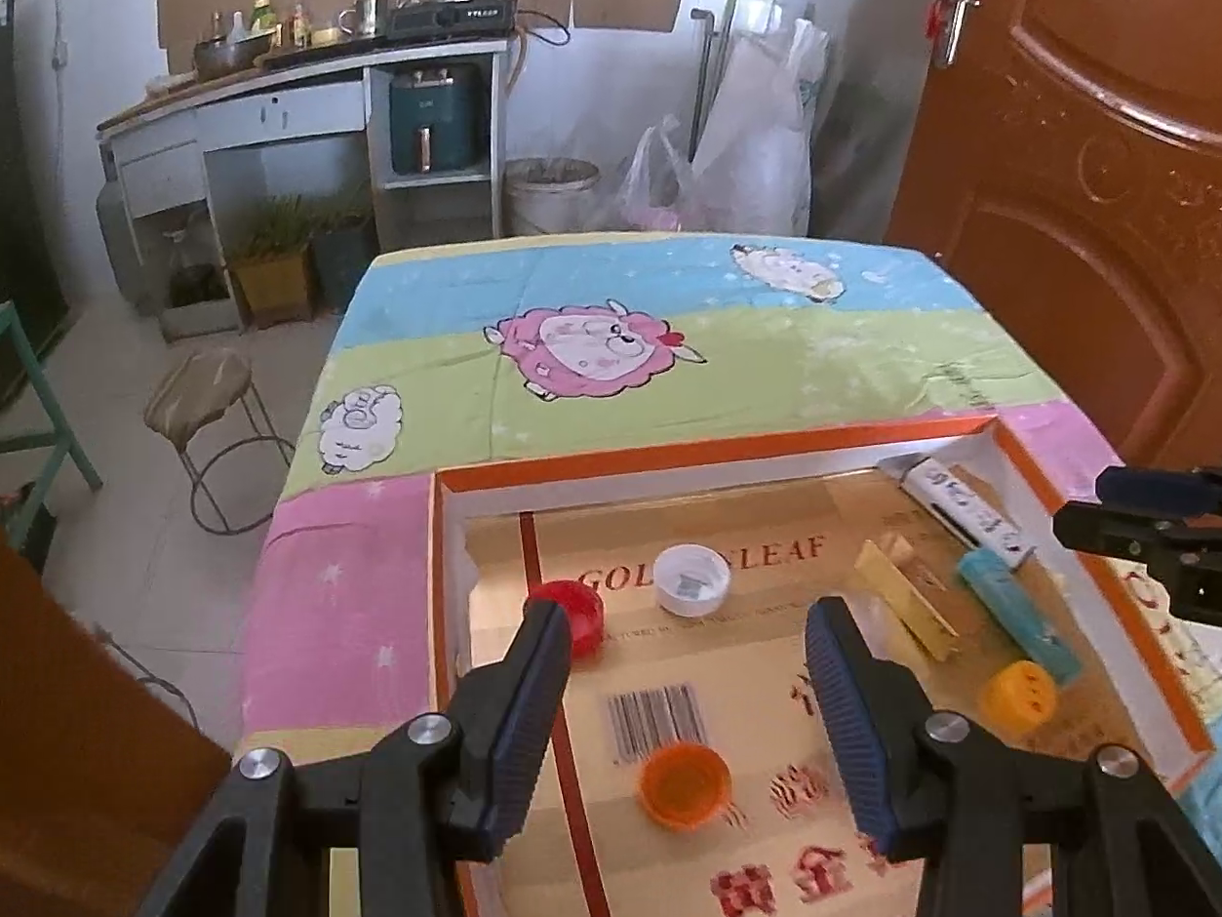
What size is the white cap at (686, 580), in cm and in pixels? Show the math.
True size ≈ 3.0 cm
Edge pixels: (655, 584), (730, 575)
Size in pixels = √((730 − 655)² + (584 − 575)²) = 76 px
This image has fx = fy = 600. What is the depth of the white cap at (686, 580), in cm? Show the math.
Depth = focal length × true size ÷ size in pixels = 600 × 3.0 ÷ 76 = 23.7 cm
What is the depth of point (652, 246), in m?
0.483
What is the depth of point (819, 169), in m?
1.445
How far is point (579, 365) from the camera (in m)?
0.353
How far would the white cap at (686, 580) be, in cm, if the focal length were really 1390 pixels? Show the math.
Depth = focal length × true size ÷ size in pixels = 1390 × 3.0 ÷ 76 = 54.9 cm
